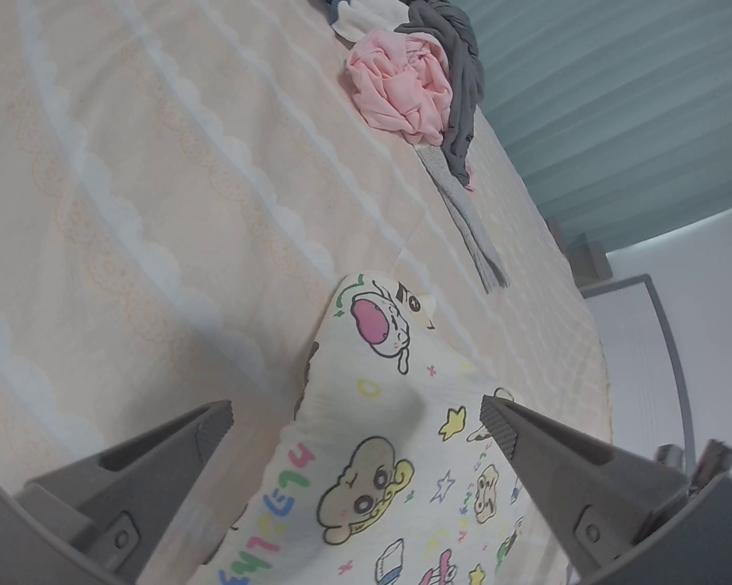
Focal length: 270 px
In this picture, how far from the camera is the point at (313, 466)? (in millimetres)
Depth: 89 mm.
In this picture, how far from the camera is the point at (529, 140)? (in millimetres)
Depth: 1096 mm.
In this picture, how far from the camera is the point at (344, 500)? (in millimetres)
Depth: 89 mm.
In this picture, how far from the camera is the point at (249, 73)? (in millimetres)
Depth: 158 mm.
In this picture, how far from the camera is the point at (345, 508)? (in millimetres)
Depth: 88 mm.
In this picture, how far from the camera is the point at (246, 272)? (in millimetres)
Depth: 134 mm.
